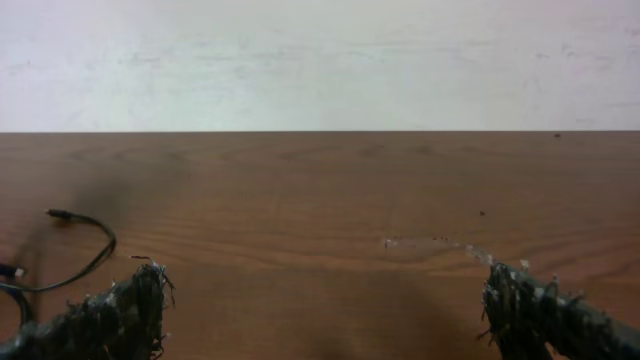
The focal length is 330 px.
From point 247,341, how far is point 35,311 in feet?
0.669

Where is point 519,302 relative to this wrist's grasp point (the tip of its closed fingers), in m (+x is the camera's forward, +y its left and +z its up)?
(-0.019, -0.048, 0.006)

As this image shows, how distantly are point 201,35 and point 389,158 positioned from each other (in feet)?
1.217

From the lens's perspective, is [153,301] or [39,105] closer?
[153,301]

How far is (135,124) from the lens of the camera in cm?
64.2

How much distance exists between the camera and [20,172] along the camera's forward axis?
1.729 ft

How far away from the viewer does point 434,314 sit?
26.6 centimetres

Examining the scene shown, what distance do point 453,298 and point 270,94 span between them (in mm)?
436

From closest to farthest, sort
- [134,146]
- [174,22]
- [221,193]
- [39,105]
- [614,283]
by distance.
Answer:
[614,283]
[221,193]
[174,22]
[134,146]
[39,105]

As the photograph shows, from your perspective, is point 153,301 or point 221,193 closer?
point 153,301

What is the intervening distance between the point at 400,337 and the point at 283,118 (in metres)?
0.432

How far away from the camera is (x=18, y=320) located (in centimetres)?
28.4

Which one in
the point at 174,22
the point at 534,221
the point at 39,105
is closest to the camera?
the point at 534,221

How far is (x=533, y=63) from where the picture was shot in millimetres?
492

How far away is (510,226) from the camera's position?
1.156 ft

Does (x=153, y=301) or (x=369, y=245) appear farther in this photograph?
(x=369, y=245)

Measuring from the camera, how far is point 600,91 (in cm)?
50.1

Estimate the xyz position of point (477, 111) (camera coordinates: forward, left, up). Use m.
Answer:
(0.539, -0.268, 0.112)

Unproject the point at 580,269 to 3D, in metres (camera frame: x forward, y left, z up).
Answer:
(0.297, -0.243, -0.084)

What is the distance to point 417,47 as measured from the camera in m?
0.503

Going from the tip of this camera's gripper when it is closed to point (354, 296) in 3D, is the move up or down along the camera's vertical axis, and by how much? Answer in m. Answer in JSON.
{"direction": "down", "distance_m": 0.069}

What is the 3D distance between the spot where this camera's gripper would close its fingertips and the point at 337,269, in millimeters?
226

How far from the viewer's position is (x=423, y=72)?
0.520 meters

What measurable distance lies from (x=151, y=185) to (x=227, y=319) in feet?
0.919

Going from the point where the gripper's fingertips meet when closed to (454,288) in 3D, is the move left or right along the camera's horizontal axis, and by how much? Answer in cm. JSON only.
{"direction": "right", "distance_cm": 12.2}

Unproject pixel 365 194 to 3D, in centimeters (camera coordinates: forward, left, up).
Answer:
(42.0, -6.2, -2.0)

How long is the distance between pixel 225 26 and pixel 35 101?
1.457 feet
